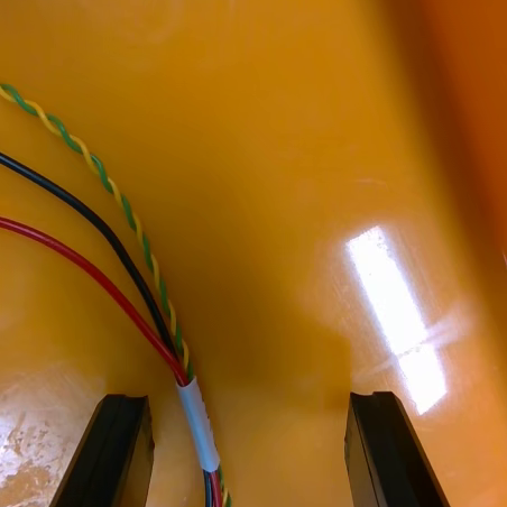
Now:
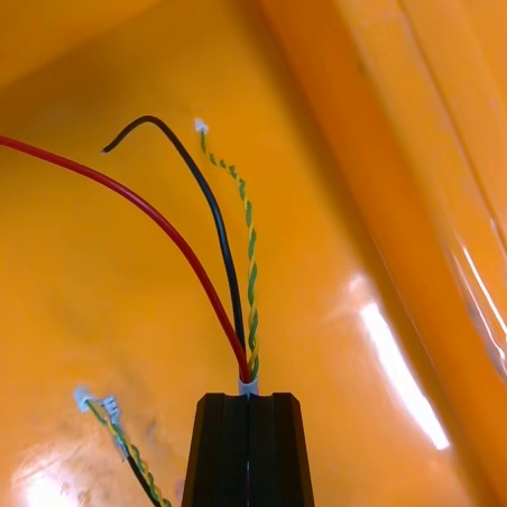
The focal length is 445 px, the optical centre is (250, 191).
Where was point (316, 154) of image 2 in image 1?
[415, 56]
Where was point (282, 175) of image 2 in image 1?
[349, 94]
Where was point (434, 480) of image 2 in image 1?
out of view
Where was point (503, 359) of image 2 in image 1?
out of view
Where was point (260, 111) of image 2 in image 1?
out of view
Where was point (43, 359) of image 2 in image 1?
out of view
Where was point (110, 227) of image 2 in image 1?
[5, 186]
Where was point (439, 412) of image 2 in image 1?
out of view
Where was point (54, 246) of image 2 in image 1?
out of view
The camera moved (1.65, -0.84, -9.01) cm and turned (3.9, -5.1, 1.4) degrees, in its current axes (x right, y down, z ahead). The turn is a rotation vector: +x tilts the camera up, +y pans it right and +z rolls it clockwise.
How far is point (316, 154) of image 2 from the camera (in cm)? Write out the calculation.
Same point in image 1: (415, 56)
Lens distortion: small
Corrected for the turn = (415, 56) rotated by (-3.9, 5.1, -1.4) degrees = (455, 80)
Shift in x = 455 - 316 = 139 px
Pixels from centre = 455 - 250 = 205 px
Depth = (focal length * move right - pixels from centre * move ahead) / shift = (445 * 1.65 - 205 * (-9.01)) / 139 = (734.25 - (-1847.05)) / 139 = 2581.3 / 139 = 18.6 cm
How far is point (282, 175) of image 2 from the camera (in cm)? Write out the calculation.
Same point in image 1: (349, 94)
Lens distortion: small
Corrected for the turn = (349, 94) rotated by (-3.9, 5.1, -1.4) degrees = (388, 121)
Shift in x = 388 - 282 = 106 px
Pixels from centre = 388 - 250 = 138 px
Depth = (focal length * move right - pixels from centre * move ahead) / shift = (445 * 1.65 - 138 * (-9.01)) / 106 = (734.25 - (-1243.38)) / 106 = 1977.63 / 106 = 18.7 cm
